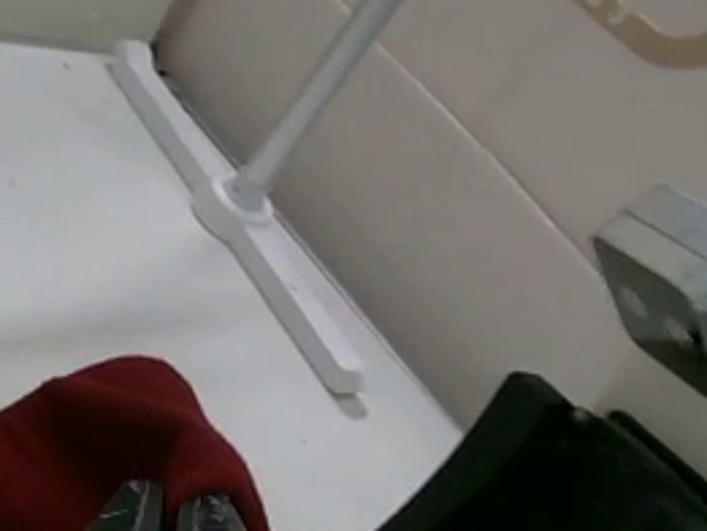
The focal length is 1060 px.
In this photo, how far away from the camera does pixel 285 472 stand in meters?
0.643

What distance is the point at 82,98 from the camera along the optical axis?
824 millimetres

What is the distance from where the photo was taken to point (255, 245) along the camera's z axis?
2.598 feet

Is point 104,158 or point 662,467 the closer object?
point 662,467

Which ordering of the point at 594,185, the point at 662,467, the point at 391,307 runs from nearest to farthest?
1. the point at 662,467
2. the point at 594,185
3. the point at 391,307

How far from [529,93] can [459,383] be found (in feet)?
0.766

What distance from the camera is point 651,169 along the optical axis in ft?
2.639

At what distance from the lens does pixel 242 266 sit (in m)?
0.792

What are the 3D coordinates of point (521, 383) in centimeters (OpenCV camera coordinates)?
(4.6, 3.3, 30.1)

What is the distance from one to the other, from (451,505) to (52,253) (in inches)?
16.92

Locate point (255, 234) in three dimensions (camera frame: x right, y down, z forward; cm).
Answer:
(-7.4, -2.2, 80.0)

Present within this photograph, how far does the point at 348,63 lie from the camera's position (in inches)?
29.51

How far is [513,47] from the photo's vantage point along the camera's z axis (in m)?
0.849

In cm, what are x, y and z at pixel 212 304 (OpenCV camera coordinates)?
(-9.7, 2.7, 72.8)

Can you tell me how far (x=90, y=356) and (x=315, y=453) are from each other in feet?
0.542

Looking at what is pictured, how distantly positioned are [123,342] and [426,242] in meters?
0.334

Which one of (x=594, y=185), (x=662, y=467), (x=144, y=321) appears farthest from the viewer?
(x=594, y=185)

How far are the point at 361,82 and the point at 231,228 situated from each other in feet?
0.640

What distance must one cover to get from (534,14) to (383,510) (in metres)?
0.393

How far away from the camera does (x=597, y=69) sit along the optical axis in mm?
819

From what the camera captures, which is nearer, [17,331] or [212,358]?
[17,331]

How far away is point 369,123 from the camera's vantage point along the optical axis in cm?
91.2

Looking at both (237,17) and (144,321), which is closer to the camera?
(144,321)
